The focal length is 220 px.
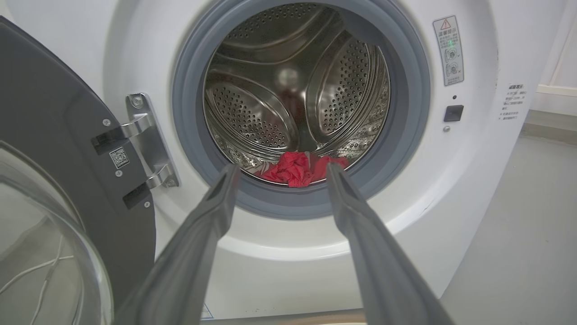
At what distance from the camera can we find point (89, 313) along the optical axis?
0.644ft

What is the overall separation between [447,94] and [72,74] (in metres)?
0.419

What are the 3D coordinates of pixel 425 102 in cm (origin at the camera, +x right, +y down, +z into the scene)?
(18.2, -7.1, 28.6)

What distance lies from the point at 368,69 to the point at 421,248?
488 mm

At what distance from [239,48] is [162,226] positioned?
0.469m

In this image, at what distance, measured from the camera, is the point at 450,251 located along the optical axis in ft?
1.351

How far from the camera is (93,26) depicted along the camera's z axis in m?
0.222

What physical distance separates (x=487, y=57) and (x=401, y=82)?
97 millimetres

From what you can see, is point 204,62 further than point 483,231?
No

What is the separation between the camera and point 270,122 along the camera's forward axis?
70.2cm

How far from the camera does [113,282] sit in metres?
0.244

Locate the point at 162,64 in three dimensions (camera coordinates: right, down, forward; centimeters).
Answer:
(-14.7, -11.0, 25.9)

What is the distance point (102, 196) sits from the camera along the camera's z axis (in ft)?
0.761

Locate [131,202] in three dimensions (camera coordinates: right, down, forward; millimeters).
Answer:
(-188, 55, 265)

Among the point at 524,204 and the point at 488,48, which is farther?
the point at 524,204

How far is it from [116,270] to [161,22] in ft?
0.932

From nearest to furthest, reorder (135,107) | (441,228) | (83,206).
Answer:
1. (83,206)
2. (135,107)
3. (441,228)

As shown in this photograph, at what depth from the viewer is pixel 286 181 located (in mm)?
455

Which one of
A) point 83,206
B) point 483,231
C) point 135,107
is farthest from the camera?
point 483,231

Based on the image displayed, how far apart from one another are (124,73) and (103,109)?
0.059 m

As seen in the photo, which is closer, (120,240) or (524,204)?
(120,240)

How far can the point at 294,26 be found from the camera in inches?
22.21

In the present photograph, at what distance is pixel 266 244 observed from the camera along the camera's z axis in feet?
1.335
